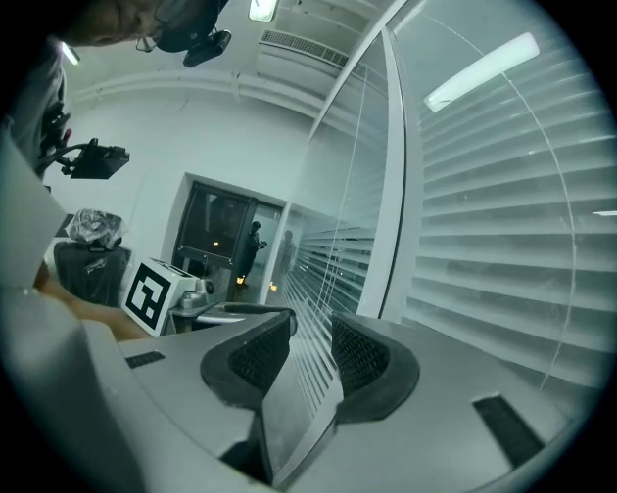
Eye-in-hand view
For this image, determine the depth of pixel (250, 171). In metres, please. about 1.547 m
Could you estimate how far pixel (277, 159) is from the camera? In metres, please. about 1.621 m
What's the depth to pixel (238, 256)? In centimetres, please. about 180.2 cm
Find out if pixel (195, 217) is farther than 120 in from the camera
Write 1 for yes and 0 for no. 0
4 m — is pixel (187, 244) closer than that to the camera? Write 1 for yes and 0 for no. 1
